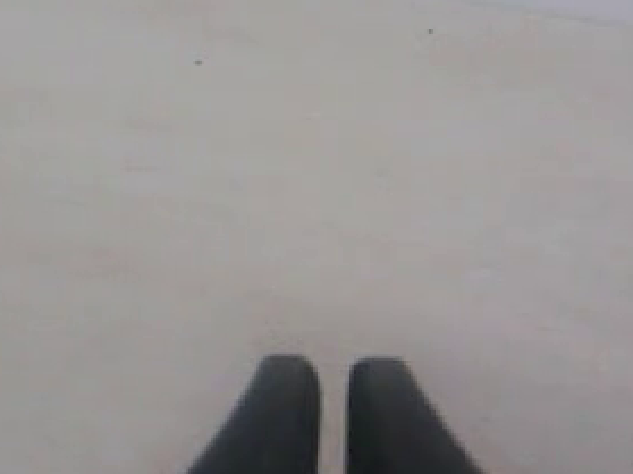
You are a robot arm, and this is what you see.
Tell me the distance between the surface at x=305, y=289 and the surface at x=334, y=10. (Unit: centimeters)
24.5 cm
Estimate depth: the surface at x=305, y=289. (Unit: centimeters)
42.9 cm
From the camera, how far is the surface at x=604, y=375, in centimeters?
41.0 cm
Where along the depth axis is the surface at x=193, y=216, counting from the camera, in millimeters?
457 mm
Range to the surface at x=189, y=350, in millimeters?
395 mm
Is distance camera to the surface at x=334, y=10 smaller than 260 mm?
No
